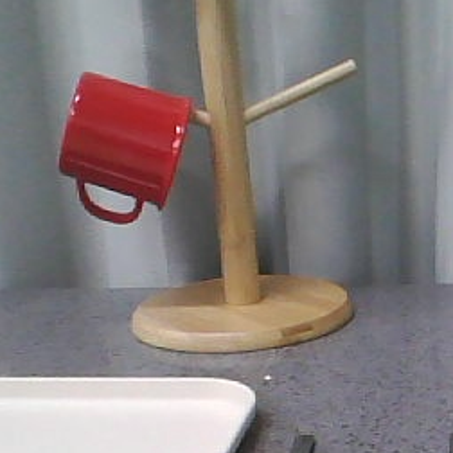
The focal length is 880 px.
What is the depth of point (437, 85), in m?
0.634
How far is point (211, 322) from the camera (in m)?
0.561
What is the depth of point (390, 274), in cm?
69.0
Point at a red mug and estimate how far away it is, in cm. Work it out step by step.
Location: (124, 130)
Opposite edges: (63, 137), (176, 167)
Size in pixels = sqrt((176 - 63)^2 + (167 - 137)^2) = 117 px
Actual size: about 6.7 cm
Distance from the camera = focal length * actual size / size in pixels = 880 * 6.7 / 117 = 50.4 cm
